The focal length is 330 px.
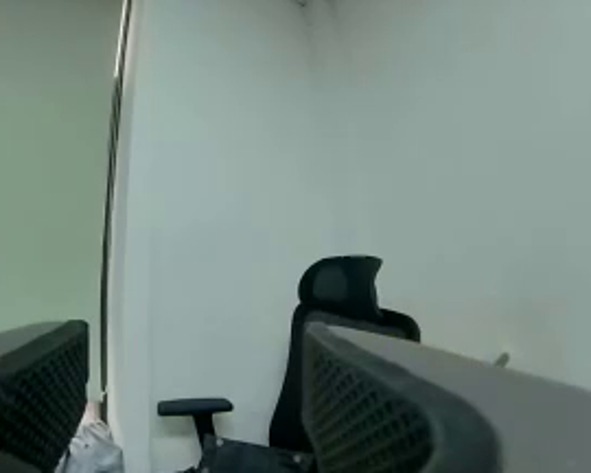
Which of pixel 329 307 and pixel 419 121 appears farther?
pixel 419 121

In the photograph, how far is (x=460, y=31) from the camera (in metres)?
1.436

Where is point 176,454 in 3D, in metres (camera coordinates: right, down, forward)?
(-0.405, 0.884, 1.195)

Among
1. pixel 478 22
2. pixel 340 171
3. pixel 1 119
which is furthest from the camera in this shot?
pixel 340 171

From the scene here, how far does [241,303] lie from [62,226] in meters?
0.846

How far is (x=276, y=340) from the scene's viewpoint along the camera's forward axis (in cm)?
158.7

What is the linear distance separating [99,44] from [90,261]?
1.080 m

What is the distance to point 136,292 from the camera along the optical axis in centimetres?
114.3

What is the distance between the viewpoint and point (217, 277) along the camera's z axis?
138.8cm

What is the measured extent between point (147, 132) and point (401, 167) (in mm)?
1259

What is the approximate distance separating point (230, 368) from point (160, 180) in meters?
0.845

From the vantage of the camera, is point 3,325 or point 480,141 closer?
point 3,325

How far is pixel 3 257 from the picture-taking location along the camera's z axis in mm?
998

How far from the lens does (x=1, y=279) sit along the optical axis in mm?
994

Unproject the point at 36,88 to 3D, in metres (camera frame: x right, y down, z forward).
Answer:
(-1.116, -0.622, 1.047)

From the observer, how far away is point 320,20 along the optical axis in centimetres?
193.6

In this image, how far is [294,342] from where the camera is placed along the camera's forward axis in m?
1.289

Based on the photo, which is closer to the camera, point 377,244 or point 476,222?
point 476,222

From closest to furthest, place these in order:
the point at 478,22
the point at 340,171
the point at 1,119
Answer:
the point at 1,119
the point at 478,22
the point at 340,171

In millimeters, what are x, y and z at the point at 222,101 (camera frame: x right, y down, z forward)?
(-327, -634, 1457)

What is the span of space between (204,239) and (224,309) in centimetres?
30.9

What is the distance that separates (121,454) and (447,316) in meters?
1.447

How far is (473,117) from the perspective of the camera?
145.5 cm
